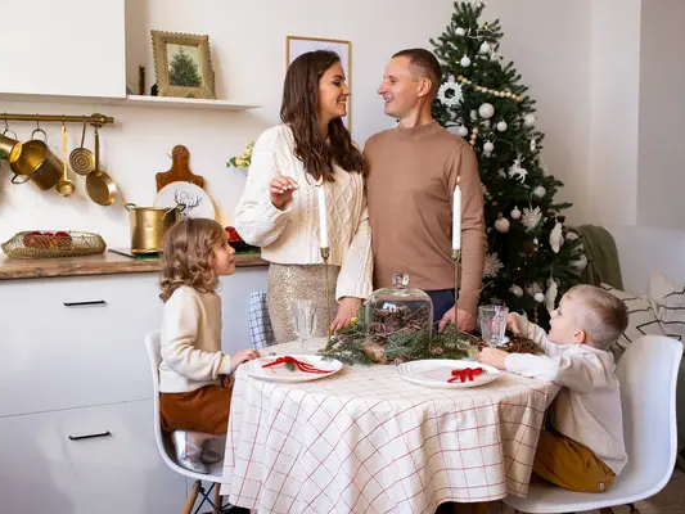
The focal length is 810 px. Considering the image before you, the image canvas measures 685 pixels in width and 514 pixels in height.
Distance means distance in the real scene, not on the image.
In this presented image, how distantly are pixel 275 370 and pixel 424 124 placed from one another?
1.20 m

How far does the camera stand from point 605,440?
1948mm

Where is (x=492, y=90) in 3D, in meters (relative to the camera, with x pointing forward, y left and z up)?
(3.50, -0.65, 0.72)

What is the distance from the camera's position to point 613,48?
14.2ft

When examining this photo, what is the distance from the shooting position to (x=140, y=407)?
277cm

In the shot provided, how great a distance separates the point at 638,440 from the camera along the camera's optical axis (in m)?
2.10

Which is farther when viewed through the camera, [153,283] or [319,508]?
[153,283]

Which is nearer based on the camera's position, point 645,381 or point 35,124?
point 645,381

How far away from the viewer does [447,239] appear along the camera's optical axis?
2708 millimetres

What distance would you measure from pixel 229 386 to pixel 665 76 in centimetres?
317

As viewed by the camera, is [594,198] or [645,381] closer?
[645,381]

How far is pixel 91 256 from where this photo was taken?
2939 mm

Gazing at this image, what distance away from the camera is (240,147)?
11.5 feet

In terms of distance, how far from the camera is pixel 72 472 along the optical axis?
8.74ft

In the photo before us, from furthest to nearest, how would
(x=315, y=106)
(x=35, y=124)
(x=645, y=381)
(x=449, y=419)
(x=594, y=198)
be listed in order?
(x=594, y=198)
(x=35, y=124)
(x=315, y=106)
(x=645, y=381)
(x=449, y=419)

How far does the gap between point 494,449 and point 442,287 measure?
97 centimetres

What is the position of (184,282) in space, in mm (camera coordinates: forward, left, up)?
(2239, 438, -69)

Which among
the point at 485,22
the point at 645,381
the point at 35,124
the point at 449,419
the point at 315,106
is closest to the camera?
the point at 449,419

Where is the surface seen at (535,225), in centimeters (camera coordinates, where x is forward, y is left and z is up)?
(354, -84, 14)

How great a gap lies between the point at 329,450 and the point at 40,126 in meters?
2.06

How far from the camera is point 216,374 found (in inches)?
86.4

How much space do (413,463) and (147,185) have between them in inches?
81.1

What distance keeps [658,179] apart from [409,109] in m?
2.21
